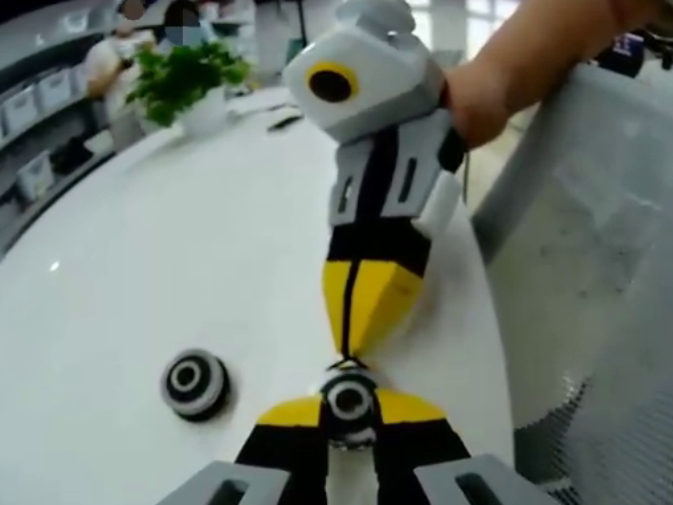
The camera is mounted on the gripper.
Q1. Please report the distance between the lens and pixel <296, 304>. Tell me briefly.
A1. 18.9 cm.

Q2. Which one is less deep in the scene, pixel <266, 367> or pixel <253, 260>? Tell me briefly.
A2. Pixel <266, 367> is closer.

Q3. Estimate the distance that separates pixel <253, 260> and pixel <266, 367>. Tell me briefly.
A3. Just about 10.3 cm.

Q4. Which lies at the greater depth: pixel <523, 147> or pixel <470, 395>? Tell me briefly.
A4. Pixel <523, 147> is deeper.

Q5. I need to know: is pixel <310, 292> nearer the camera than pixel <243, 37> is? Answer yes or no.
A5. Yes

